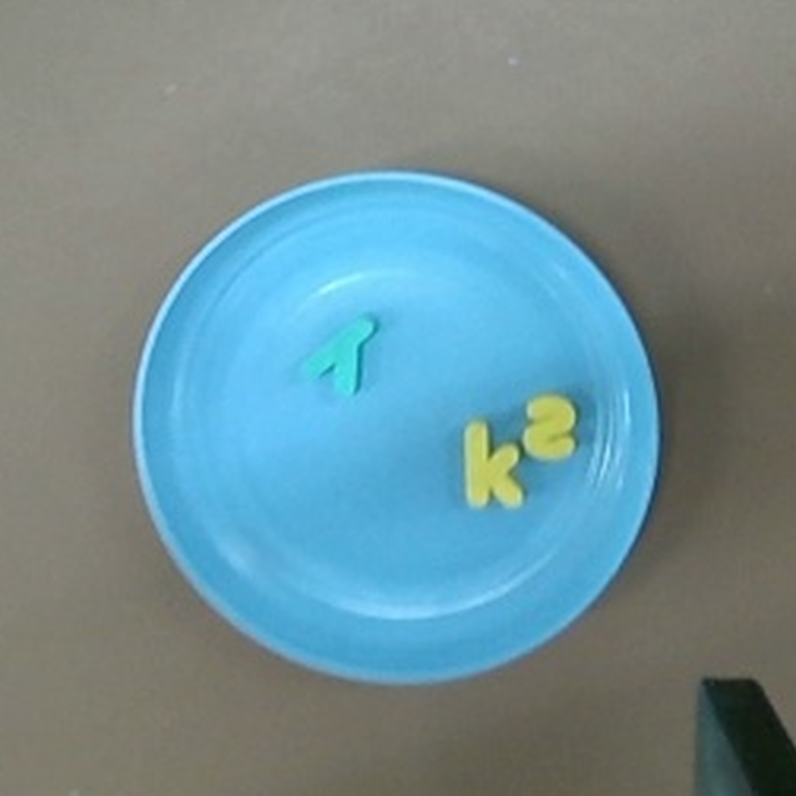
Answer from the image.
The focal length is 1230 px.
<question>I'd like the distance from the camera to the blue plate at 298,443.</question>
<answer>About 19.0 inches</answer>
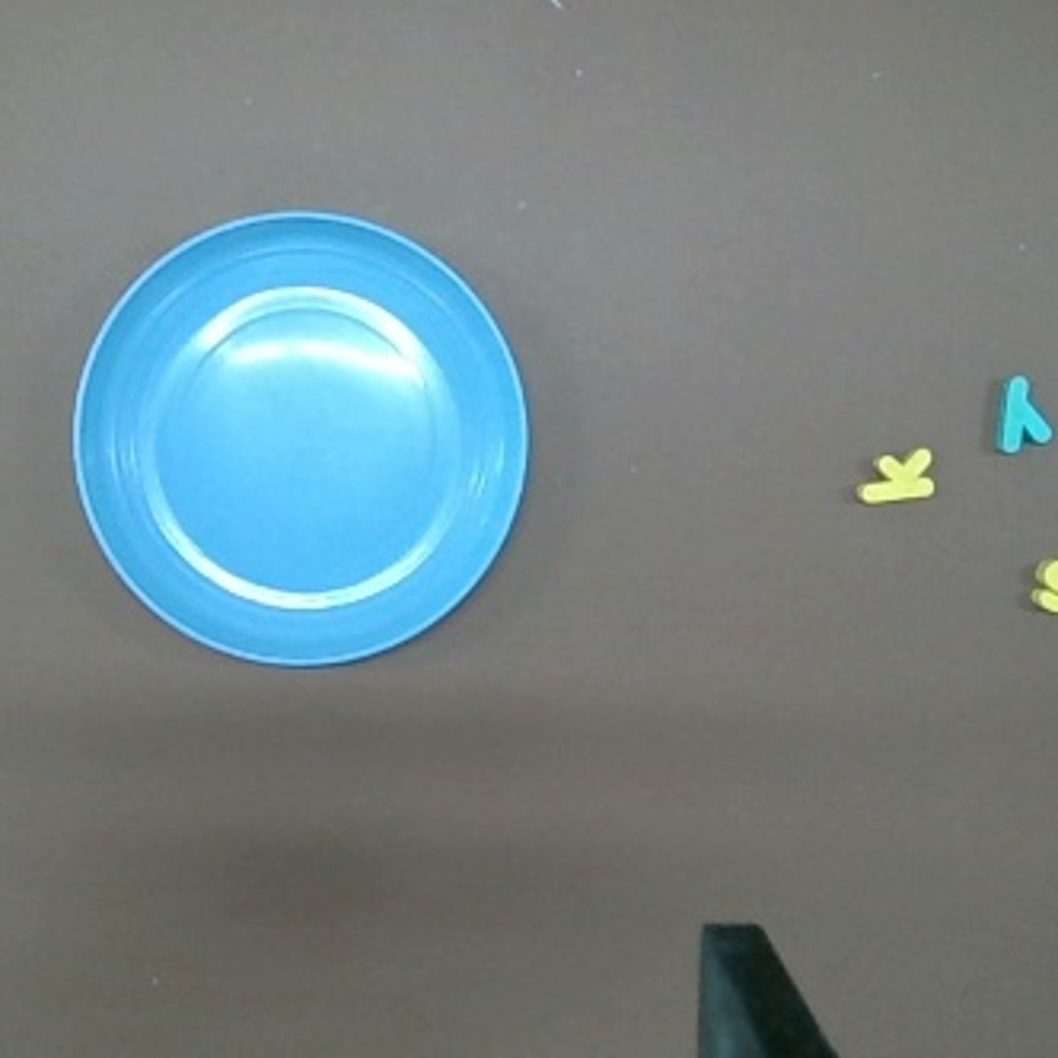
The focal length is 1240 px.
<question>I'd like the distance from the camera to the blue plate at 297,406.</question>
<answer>About 21.9 inches</answer>
